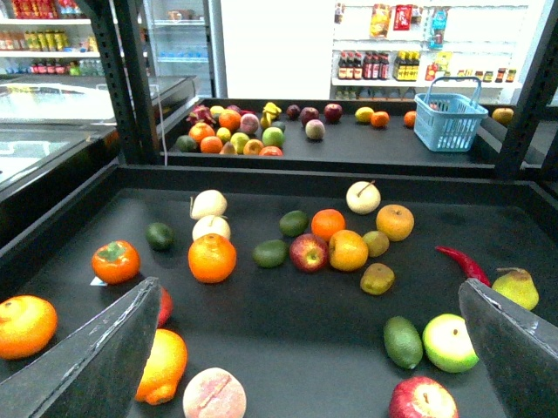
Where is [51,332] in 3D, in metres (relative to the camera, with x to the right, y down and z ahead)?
(-0.375, 0.197, 0.568)

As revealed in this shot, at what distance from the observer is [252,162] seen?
3.687 feet

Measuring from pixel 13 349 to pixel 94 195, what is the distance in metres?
0.487

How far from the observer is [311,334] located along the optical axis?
1.973 feet

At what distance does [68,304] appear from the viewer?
663mm

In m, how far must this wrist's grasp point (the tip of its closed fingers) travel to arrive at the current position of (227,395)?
0.415

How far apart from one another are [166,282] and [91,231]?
308 mm

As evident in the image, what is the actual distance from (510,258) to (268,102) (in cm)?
142.6

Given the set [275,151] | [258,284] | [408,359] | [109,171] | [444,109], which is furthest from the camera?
[444,109]

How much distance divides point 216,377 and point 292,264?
333 millimetres

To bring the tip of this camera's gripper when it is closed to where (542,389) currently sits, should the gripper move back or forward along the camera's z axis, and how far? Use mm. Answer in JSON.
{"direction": "back", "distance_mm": 28}

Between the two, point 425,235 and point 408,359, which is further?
point 425,235

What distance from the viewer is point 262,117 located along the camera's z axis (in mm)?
1710

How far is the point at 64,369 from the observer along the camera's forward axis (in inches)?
2.54

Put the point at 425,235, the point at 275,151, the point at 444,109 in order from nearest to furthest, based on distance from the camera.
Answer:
the point at 425,235
the point at 275,151
the point at 444,109

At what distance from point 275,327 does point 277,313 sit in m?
0.032

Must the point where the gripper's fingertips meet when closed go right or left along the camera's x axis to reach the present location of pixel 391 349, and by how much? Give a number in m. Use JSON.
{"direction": "right", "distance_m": 0.168}

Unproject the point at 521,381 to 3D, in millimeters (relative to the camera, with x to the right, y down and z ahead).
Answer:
(54, 38, 77)

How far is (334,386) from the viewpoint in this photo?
1.707 ft

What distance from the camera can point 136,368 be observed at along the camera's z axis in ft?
0.286

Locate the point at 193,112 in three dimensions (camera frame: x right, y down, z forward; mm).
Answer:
(-401, -474, 1632)

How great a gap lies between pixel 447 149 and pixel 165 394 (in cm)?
132.1

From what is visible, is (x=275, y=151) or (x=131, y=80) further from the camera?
(x=275, y=151)

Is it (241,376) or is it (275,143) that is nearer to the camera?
(241,376)

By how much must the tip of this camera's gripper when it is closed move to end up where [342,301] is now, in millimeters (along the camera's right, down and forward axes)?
(113, 147, 564)

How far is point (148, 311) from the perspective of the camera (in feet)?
0.301

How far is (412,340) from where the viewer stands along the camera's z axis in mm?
536
